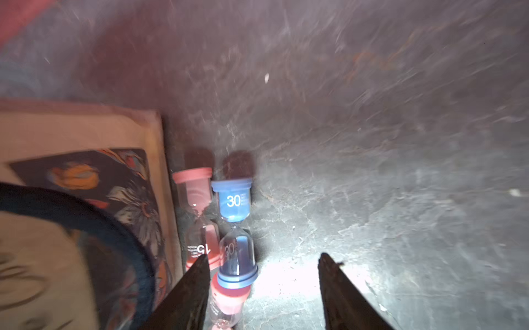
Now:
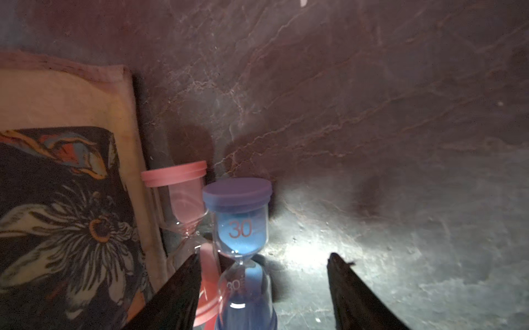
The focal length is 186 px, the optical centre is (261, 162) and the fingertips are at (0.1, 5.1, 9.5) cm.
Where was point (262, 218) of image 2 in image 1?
[247, 197]
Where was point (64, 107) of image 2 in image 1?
[125, 136]
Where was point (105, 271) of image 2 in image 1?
[149, 234]
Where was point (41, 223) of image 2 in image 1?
[125, 197]
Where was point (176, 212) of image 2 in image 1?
[191, 201]
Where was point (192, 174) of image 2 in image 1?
[203, 174]
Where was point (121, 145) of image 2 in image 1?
[151, 162]
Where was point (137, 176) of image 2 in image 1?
[160, 183]
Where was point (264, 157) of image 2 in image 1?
[247, 164]
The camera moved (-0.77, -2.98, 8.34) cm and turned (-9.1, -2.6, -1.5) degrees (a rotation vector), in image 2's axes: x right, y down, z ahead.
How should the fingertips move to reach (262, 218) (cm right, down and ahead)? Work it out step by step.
In image 1: (247, 197)
Lens distortion: small
Without the rotation = (247, 197) rotated by (9.1, 2.6, 1.5) degrees = (255, 167)
Disparity in y = 167 - 218 = -51 px
Pixels from centre = 167 - 162 = 5 px
Depth = (focal length * move down - pixels from centre * move ahead) / disparity = (186 * (-2.98) - 5 * 8.34) / (-51) = (-554.28 - 41.7) / (-51) = -595.98 / (-51) = 11.7 cm
Right of the camera: about 0.1 cm
Down from the camera: about 3.3 cm
Offset = (right, down, depth) - fingertips = (0.1, 3.3, 11.7) - (0.1, 5.1, 9.5) = (0.0, -1.8, 2.2) cm
Would the fingertips close on that exact spot? no
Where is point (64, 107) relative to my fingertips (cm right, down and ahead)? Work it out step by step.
In image 1: (125, 136)
Lens distortion: small
Without the rotation = (125, 136) rotated by (9.1, 2.6, 1.5) degrees = (134, 103)
Disparity in x = 134 - 64 = 70 px
Pixels from centre = 134 - 261 = -127 px
Depth = (focal length * move right - pixels from centre * move ahead) / disparity = (186 * (-0.77) - (-127) * 8.34) / 70 = (-143.22 - (-1059.18)) / 70 = 915.96 / 70 = 13.1 cm
Right of the camera: about -14.0 cm
Down from the camera: about -3.6 cm
Offset = (right, down, depth) - fingertips = (-14.0, -3.6, 13.1) - (0.1, 5.1, 9.5) = (-14.1, -8.7, 3.6) cm
Would the fingertips close on that exact spot? no
